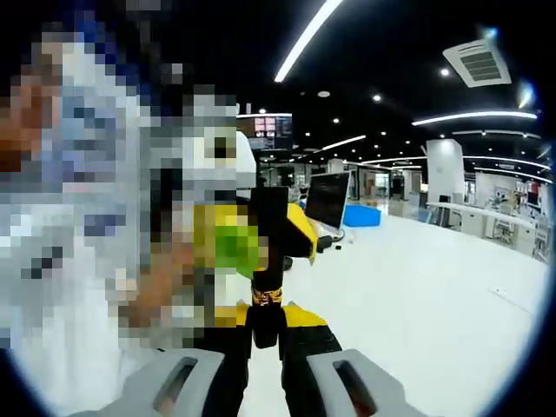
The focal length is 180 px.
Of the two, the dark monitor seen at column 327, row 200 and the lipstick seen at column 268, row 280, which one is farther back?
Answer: the dark monitor
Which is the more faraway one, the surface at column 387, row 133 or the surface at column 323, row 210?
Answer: the surface at column 387, row 133
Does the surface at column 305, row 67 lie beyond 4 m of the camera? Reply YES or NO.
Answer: NO
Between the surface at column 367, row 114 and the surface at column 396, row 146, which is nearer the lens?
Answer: the surface at column 367, row 114
